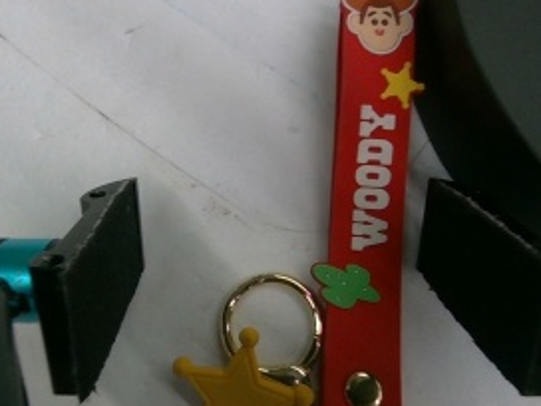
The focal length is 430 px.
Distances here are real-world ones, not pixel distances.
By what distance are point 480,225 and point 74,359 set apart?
0.069 metres

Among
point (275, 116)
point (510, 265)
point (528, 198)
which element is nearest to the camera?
point (510, 265)

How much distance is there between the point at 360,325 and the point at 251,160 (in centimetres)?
4.6

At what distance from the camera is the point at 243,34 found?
0.381 ft

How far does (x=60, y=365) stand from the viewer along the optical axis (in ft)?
0.202

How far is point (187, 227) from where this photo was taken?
0.346ft

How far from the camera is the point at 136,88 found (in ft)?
0.367

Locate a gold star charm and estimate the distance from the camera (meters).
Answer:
(239, 391), 0.094 meters

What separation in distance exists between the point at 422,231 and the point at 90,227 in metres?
0.074

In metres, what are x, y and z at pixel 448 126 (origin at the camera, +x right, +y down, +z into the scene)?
(0.041, -0.018, 0.103)

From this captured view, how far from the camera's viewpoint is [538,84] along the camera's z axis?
11.7 centimetres

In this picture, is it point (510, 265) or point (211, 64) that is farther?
point (211, 64)

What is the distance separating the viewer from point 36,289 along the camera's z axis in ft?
0.190

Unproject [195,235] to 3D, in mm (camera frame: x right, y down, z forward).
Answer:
(-18, 8, 105)

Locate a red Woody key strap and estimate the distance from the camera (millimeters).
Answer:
(370, 200), 101 millimeters

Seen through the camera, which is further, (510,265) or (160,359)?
(160,359)

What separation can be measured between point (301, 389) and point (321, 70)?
7.8 cm

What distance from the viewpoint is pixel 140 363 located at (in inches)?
3.90

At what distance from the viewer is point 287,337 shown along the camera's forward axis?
0.333ft
